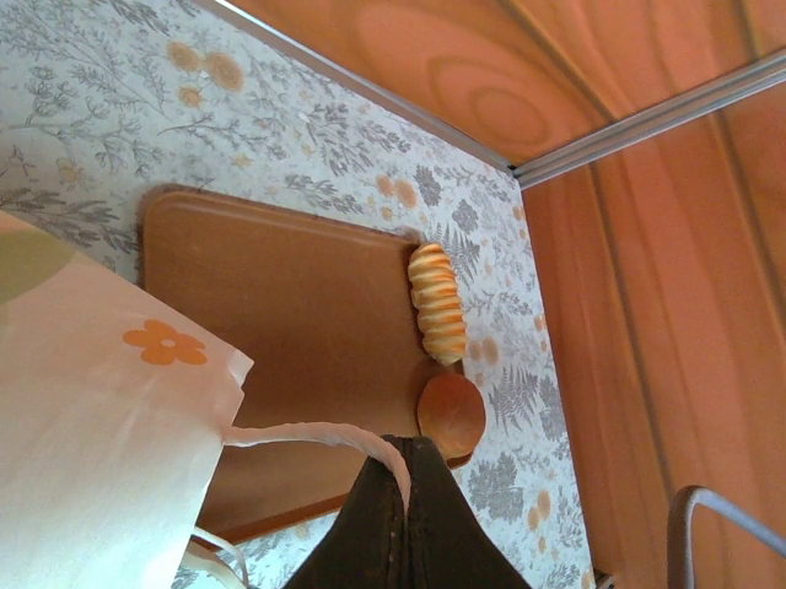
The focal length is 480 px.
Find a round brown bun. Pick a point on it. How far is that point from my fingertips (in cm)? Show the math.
Where the fingertips would meet: pixel (402, 458), depth ≈ 9.6 cm
Round brown bun: pixel (451, 411), depth ≈ 51.3 cm
Forward = object depth - fingertip depth = 51.3 - 9.6 = 41.7 cm
Right of the fingertips ≈ 6.0 cm
Down from the fingertips ≈ 9.4 cm
Straight-line distance = sqrt(forward^2 + right^2 + down^2) = sqrt(41.7^2 + 6.0^2 + 9.4^2) = 43.2 cm
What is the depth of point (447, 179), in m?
0.713
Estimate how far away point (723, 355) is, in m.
0.710
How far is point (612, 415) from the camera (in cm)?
80.3
